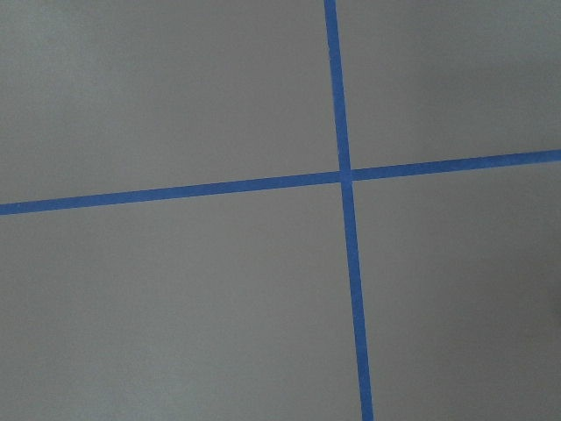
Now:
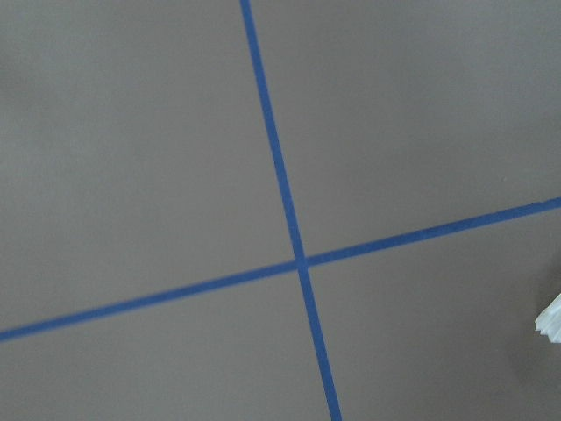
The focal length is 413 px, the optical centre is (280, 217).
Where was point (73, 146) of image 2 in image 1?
[106, 11]
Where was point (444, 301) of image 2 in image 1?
[493, 235]
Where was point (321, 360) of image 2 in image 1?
[352, 279]
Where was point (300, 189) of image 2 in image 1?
[356, 93]
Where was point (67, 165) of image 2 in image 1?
[98, 32]
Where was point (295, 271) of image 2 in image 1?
[338, 183]
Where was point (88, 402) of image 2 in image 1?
[102, 290]
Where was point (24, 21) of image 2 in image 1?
out of view
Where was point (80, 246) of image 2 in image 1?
[106, 126]
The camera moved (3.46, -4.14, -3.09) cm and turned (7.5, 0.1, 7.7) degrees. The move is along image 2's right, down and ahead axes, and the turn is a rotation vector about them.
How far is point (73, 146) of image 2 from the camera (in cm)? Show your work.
In image 1: (106, 11)
Lens distortion: small
Without the rotation = (106, 11) rotated by (-7.5, -0.1, -7.7) degrees = (93, 98)
Disparity in y = 98 − 146 = -48 px
Pixels from centre = 98 − 217 = -119 px
Depth = (focal length × move down − pixels from centre × move ahead) / disparity = (413 × (-4.14) − (-119) × (-3.09)) / (-48) = (-1709.82 − 367.71) / (-48) = -2077.53 / (-48) = 43.3 cm
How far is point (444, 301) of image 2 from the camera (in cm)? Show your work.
In image 1: (493, 235)
Lens distortion: small
Without the rotation = (493, 235) rotated by (-7.5, -0.1, -7.7) degrees = (498, 260)
Disparity in x = 498 − 444 = 54 px
Pixels from centre = 498 − 280 = 218 px
Depth = (focal length × move right − pixels from centre × move ahead) / disparity = (413 × 3.46 − 218 × (-3.09)) / 54 = (1428.98 − (-673.62)) / 54 = 2102.6 / 54 = 38.9 cm
